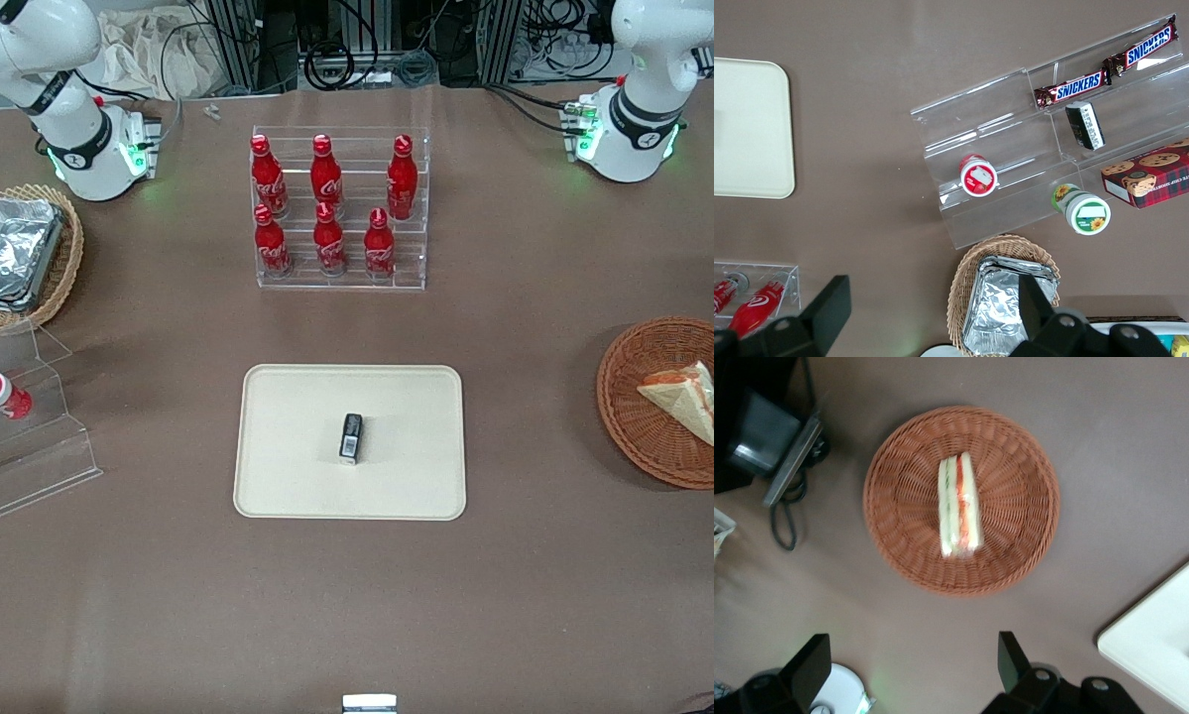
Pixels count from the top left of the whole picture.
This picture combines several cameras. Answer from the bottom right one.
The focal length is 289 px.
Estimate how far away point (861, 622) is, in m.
0.595
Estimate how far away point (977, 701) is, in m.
0.644
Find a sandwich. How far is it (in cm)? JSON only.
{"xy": [957, 504], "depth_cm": 39.4}
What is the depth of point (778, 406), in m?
0.393
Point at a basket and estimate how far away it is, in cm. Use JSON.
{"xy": [892, 491], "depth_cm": 47.2}
